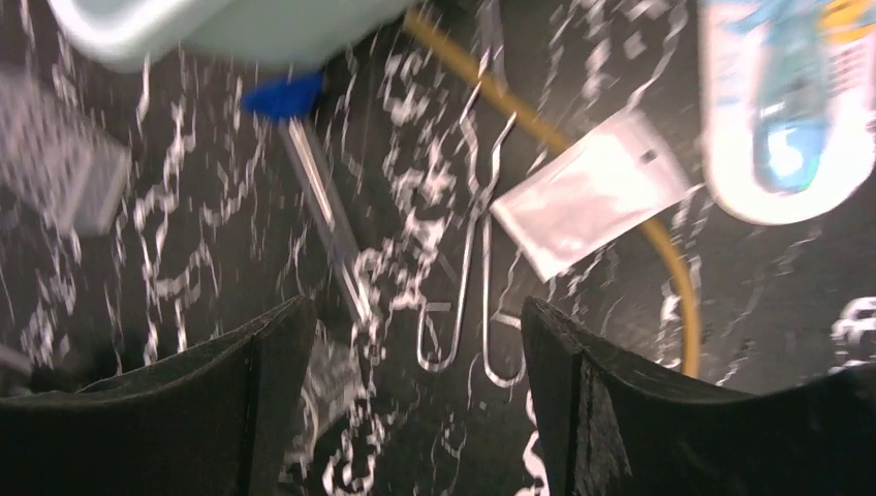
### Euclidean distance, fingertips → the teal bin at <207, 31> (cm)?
15.0 centimetres.

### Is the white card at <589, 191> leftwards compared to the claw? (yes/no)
no

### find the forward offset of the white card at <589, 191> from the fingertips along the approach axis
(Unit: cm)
Approx. 11.0 centimetres.

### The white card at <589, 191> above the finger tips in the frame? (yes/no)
Yes.

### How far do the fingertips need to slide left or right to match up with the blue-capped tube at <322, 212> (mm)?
Something like 74 millimetres left.

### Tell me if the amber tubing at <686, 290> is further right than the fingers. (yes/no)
yes

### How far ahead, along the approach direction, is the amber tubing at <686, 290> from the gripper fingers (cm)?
6.4 centimetres in the pointing direction.

